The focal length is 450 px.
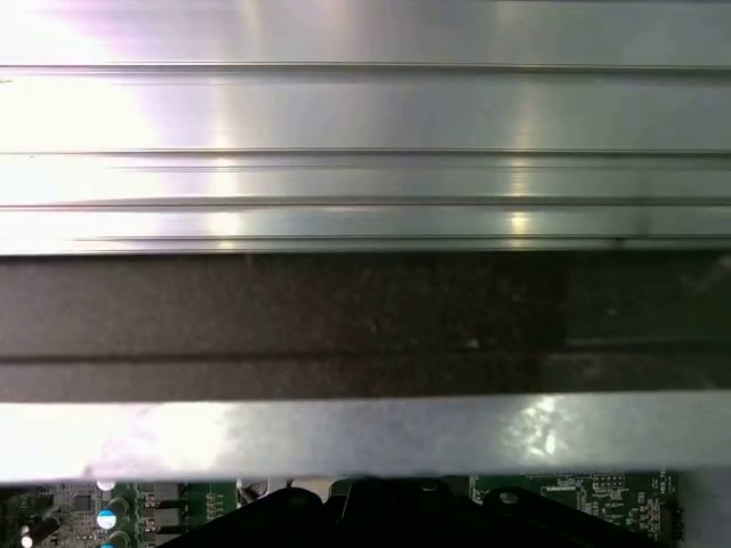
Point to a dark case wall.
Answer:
(366,321)

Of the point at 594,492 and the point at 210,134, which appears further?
the point at 210,134

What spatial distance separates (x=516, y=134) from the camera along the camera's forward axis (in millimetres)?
210

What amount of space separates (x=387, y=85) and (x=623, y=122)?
111 mm

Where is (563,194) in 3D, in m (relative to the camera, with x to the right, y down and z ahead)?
(0.092, -0.039, 0.208)

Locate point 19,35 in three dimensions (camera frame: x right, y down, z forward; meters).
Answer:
(-0.155, -0.109, 0.200)

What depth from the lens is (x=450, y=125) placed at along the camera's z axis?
21.1 centimetres

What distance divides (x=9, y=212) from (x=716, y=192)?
0.325 meters

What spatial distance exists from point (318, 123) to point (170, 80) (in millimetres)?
70

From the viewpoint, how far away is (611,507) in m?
0.189

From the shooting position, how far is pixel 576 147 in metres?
0.208

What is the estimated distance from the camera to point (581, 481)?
189 mm

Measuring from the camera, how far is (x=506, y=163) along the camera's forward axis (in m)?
0.209

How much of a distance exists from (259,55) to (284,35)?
1.4cm

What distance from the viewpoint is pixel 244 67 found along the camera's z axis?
206mm

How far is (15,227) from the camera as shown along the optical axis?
0.674 ft
